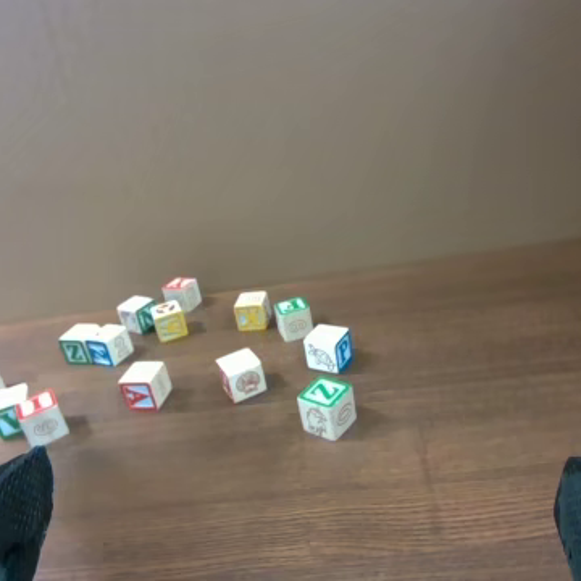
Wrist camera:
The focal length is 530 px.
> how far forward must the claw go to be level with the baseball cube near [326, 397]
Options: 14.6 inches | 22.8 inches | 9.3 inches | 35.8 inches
9.3 inches
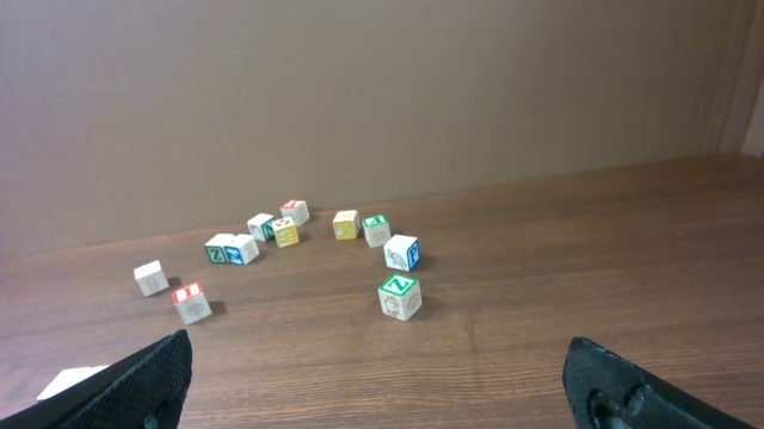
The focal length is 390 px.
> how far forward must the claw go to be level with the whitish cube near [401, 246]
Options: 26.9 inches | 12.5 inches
12.5 inches
